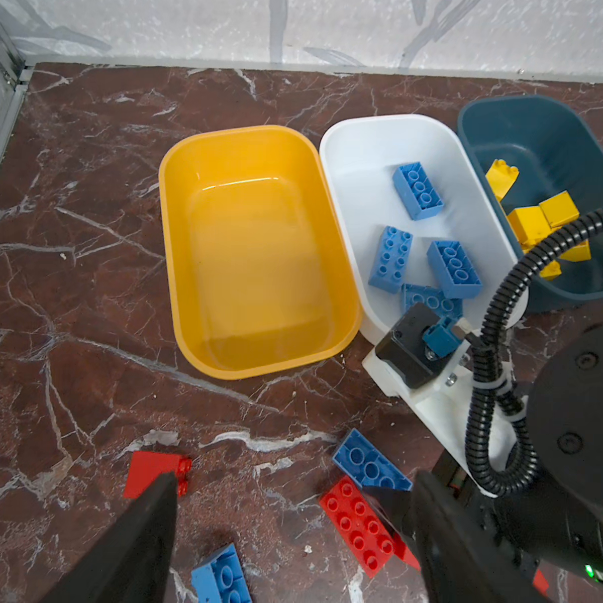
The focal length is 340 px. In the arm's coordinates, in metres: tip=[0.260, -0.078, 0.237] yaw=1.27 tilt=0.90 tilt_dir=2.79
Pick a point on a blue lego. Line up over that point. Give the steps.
Blue lego: at (357, 457)
Where the gripper would land: (274, 476)
Offset right in the image ≈ 0.072 m
Offset up in the image ≈ 0.013 m
Image right, in the arm's axes = (cos(yaw), sin(yaw)) = (cos(1.27), sin(1.27)) = (0.296, 0.955)
Image up, in the arm's axes = (-sin(yaw), cos(yaw)) = (-0.955, 0.296)
Move = offset right × image right + offset up × image up = 0.072 × (0.296, 0.955) + 0.013 × (-0.955, 0.296) = (0.009, 0.073) m
New position = tip + move = (0.260, -0.078) + (0.009, 0.073) = (0.269, -0.005) m
Distance to move = √(0.009² + 0.073²) = 0.074 m
Lined up before moving (within 0.02 m)? 0.074 ≥ 0.02, so no
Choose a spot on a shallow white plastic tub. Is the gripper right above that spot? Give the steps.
Shallow white plastic tub: at (367, 145)
Where the gripper would land: (274, 476)
Offset right in the image ≈ 0.104 m
Offset up in the image ≈ 0.329 m
Image right, in the arm's axes = (cos(yaw), sin(yaw)) = (cos(1.27), sin(1.27)) = (0.296, 0.955)
Image up, in the arm's axes = (-sin(yaw), cos(yaw)) = (-0.955, 0.296)
Move = offset right × image right + offset up × image up = 0.104 × (0.296, 0.955) + 0.329 × (-0.955, 0.296) = (-0.283, 0.197) m
New position = tip + move = (0.260, -0.078) + (-0.283, 0.197) = (-0.023, 0.119) m
Distance to move = √((-0.283)² + 0.197²) = 0.345 m
Lined up (within 0.02 m)? 0.345 ≥ 0.02, so no
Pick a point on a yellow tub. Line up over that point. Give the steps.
Yellow tub: at (260, 273)
Where the gripper would land: (274, 476)
Offset right in the image ≈ -0.018 m
Offset up in the image ≈ 0.187 m
Image right, in the arm's axes = (cos(yaw), sin(yaw)) = (cos(1.27), sin(1.27)) = (0.296, 0.955)
Image up, in the arm's axes = (-sin(yaw), cos(yaw)) = (-0.955, 0.296)
Move = offset right × image right + offset up × image up = -0.018 × (0.296, 0.955) + 0.187 × (-0.955, 0.296) = (-0.184, 0.038) m
New position = tip + move = (0.260, -0.078) + (-0.184, 0.038) = (0.076, -0.040) m
Distance to move = √((-0.184)² + 0.038²) = 0.188 m
Lined up before moving (within 0.02 m)? 0.188 ≥ 0.02, so no
